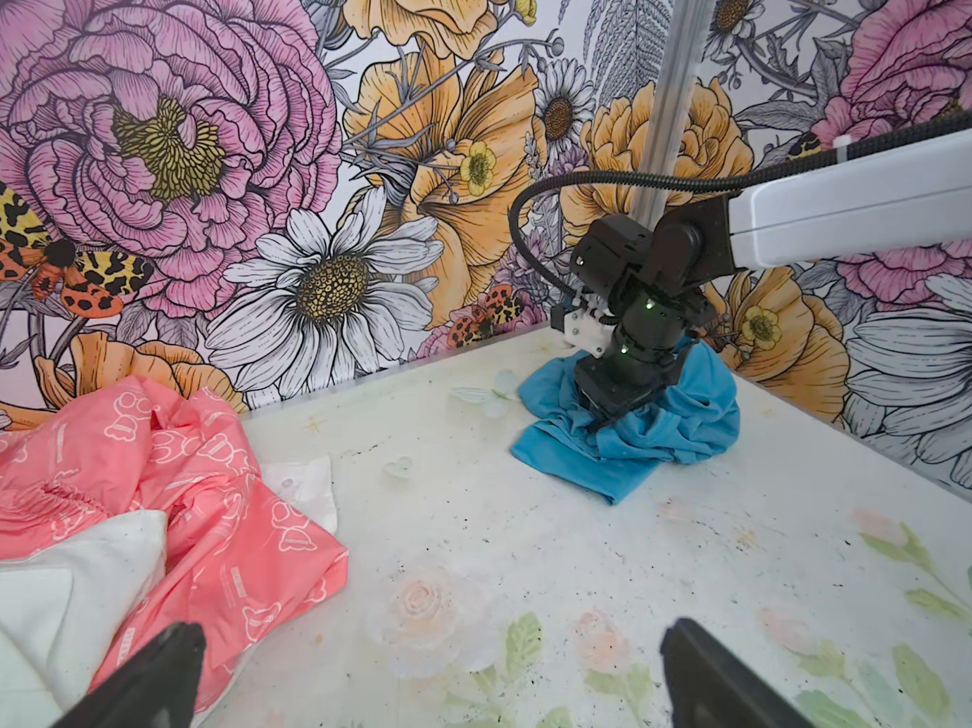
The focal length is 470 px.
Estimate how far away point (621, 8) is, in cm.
65.6
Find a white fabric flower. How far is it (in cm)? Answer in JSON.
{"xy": [321, 318], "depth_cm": 64.9}
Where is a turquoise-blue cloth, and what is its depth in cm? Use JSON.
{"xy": [687, 426], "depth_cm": 52.4}
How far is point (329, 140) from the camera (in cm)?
55.3
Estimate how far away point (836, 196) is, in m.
0.295
